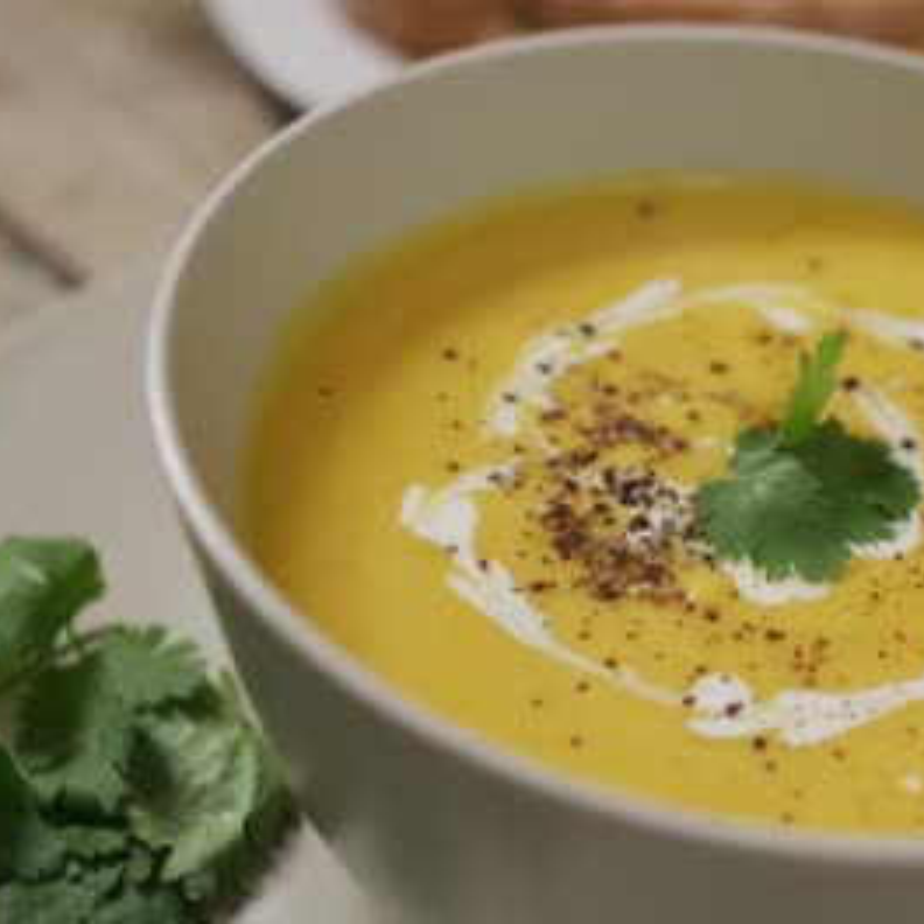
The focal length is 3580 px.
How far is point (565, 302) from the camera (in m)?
0.51
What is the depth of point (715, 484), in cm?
45.9
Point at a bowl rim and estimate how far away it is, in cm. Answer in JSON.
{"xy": [764, 834], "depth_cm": 37.8}
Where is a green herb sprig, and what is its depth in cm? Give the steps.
Location: (806, 484)
Endpoints: (754, 565), (845, 337)
Size in the image = √((845 − 754)² + (565 − 337)²) = 245 px
Actual size ≈ 3.1 cm
Distance = focal length × actual size ÷ size in the image = 3580 × 3.1 ÷ 245 = 45.3 cm
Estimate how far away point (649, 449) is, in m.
0.47
